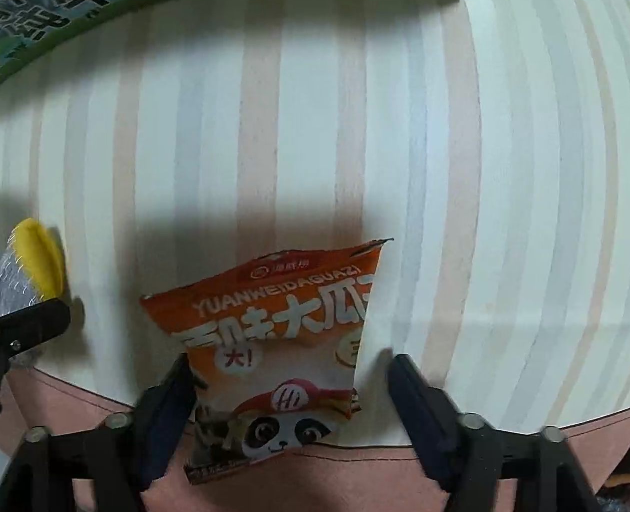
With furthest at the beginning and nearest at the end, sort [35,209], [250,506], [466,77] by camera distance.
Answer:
[250,506], [35,209], [466,77]

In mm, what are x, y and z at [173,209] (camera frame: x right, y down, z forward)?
(-58, -20, 118)

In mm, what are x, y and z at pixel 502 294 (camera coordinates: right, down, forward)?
(81, 15, 116)

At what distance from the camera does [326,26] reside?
0.330ft

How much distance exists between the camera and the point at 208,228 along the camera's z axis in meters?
0.119

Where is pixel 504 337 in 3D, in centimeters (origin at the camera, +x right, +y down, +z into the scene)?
(8.7, 3.5, 11.9)

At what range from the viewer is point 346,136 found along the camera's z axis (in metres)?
0.109

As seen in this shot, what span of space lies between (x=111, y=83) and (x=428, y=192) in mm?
152

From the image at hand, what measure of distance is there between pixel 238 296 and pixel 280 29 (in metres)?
0.113

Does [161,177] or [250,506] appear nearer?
[161,177]

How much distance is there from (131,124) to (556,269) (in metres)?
0.204

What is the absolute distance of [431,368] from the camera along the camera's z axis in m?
0.123

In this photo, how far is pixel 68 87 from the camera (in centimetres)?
10.9

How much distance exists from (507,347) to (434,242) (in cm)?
6.4

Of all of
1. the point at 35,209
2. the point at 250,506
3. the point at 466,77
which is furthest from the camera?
the point at 250,506

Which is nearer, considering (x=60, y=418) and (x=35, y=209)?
(x=35, y=209)

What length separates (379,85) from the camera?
0.104 m

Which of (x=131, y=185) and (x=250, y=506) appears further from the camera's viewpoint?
(x=250, y=506)

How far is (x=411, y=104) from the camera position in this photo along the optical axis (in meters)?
0.105

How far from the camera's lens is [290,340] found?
0.120m

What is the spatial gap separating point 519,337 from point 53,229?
243 millimetres

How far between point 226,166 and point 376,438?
14.3 centimetres

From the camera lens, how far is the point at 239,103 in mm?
109
